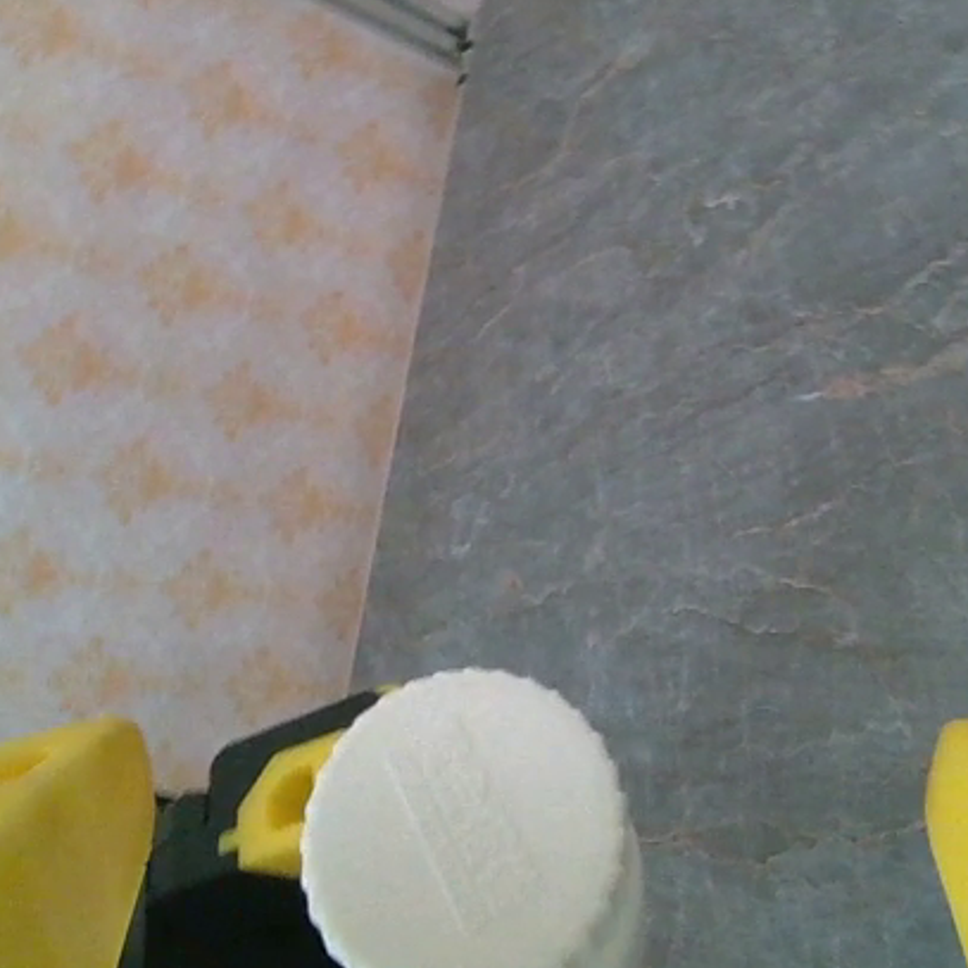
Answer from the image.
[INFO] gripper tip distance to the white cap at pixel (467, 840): 1.1 inches
